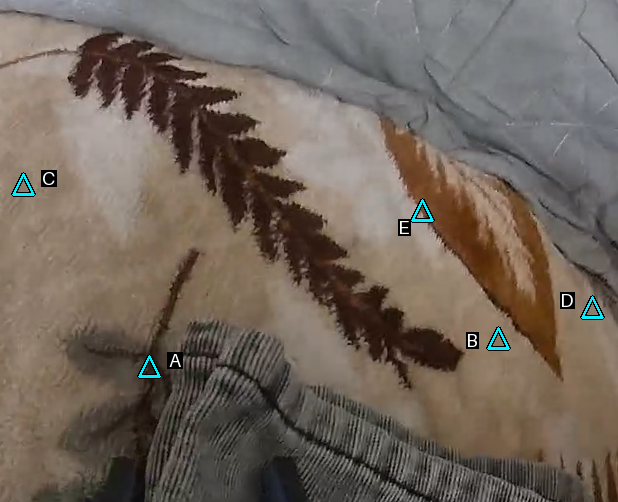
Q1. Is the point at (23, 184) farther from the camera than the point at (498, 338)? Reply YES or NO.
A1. NO

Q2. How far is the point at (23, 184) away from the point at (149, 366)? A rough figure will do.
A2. about 8 centimeters

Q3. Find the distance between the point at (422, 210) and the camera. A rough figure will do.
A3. about 23 centimeters

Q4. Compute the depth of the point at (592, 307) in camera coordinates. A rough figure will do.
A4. about 26 centimeters

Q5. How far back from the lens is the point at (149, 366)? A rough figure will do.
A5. about 13 centimeters

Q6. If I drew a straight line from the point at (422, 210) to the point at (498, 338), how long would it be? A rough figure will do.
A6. about 7 centimeters

